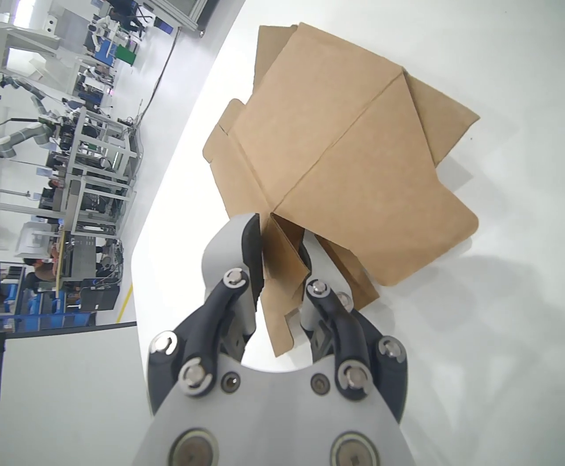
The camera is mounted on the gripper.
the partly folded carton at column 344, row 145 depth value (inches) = 4
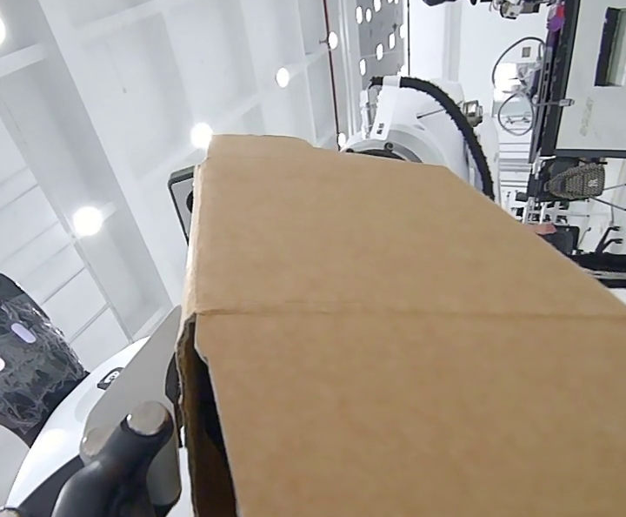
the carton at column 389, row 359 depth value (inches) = 3
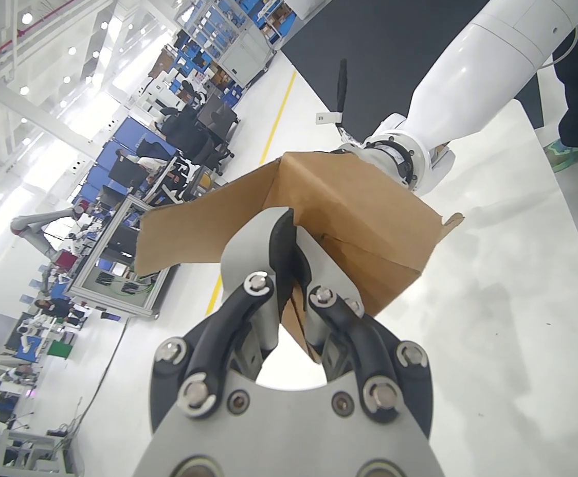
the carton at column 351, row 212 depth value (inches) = 5
